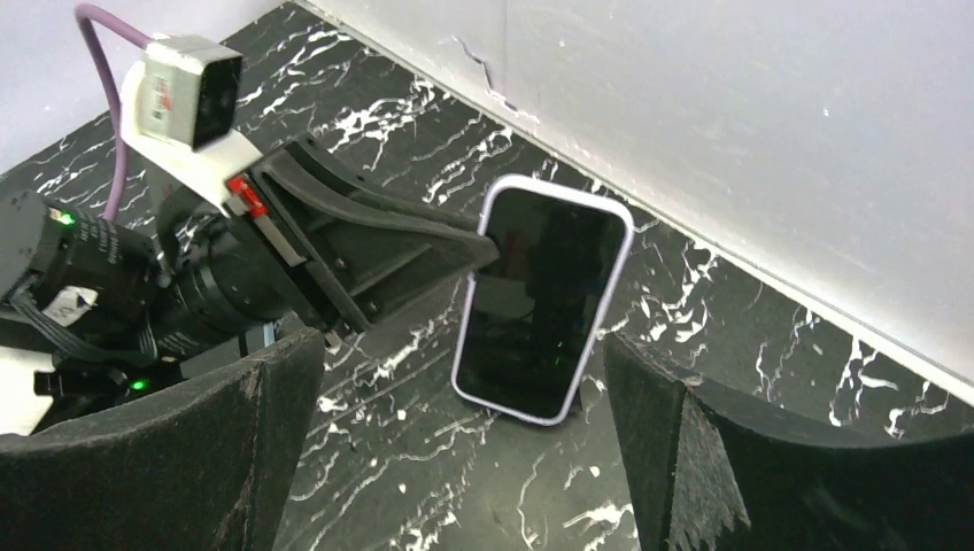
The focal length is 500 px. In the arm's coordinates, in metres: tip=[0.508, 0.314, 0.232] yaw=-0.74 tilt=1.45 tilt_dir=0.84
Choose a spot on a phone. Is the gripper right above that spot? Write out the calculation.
Phone: at (559, 229)
Going straight down, the gripper lands at: (502, 481)
Gap right in the image ≈ 0.040 m
Gap up in the image ≈ 0.094 m
Image right, in the arm's axes = (cos(yaw), sin(yaw)) = (cos(-0.74), sin(-0.74)) = (0.738, -0.674)
Image up, in the arm's axes = (-sin(yaw), cos(yaw)) = (0.674, 0.738)
Move = gap right · image right + gap up · image up = 0.040 · (0.738, -0.674) + 0.094 · (0.674, 0.738) = (0.093, 0.042) m
Goal = tip + move = (0.508, 0.314) + (0.093, 0.042) = (0.601, 0.356) m
Length of the move = √(0.093² + 0.042²) = 0.102 m
Lined up (within 0.02 m)? 0.102 ≥ 0.02, so no
